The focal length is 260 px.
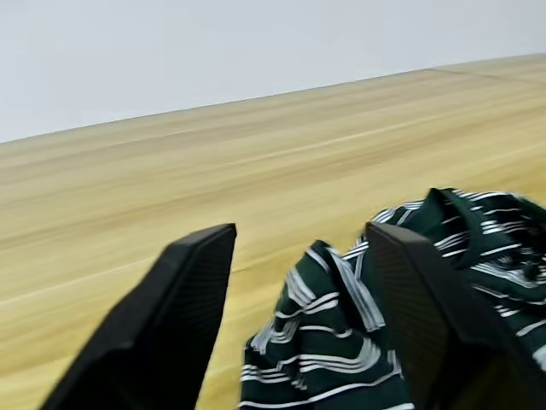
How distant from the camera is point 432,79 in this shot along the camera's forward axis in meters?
0.744

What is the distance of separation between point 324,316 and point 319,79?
68.0cm

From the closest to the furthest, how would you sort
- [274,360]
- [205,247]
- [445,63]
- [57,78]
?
[205,247], [274,360], [57,78], [445,63]

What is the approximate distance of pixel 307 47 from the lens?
62.3cm

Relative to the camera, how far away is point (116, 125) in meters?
0.589

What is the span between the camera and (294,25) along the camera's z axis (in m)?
0.588

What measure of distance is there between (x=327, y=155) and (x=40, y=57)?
1.876 feet

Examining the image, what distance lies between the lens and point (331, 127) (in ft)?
1.601

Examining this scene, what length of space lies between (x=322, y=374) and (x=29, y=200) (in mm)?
444

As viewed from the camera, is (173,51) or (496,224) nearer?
(496,224)

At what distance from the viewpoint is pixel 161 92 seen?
1.891ft

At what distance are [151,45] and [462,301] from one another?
0.654m

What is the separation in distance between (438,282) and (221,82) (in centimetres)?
66.2

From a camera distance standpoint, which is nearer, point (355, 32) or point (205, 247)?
point (205, 247)

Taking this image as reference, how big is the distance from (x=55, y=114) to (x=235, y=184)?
48.7cm

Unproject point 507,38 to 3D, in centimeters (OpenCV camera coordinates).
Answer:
(71.3, -56.7, 78.8)

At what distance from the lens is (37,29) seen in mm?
457

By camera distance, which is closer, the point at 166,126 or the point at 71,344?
the point at 71,344

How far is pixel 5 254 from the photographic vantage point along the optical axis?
27.6 centimetres

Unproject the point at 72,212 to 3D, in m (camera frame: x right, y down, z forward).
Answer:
(-0.262, -0.009, 0.326)

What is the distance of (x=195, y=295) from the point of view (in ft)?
0.221

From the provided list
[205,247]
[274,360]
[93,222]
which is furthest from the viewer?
[93,222]

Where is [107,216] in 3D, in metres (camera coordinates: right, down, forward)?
(-0.209, -0.003, 0.314)
